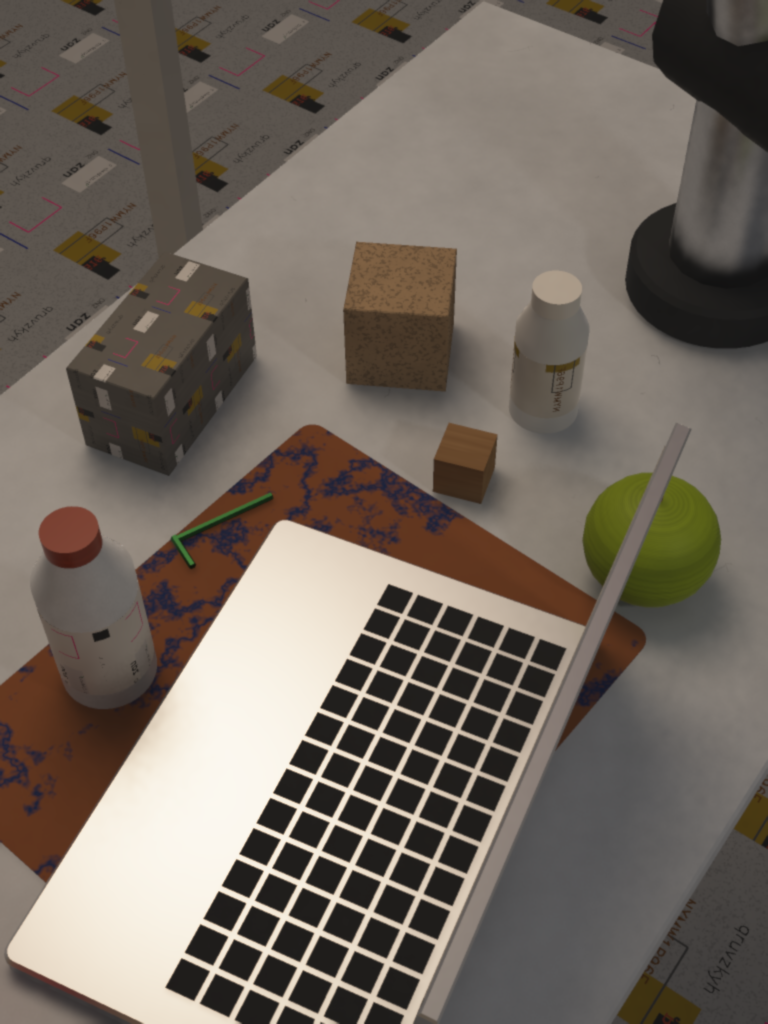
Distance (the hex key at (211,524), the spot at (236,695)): 5.1 inches
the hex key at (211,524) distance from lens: 34.4 inches
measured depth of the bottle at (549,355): 34.2 inches
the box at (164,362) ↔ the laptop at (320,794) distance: 11.3 inches
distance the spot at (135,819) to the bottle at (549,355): 14.5 inches
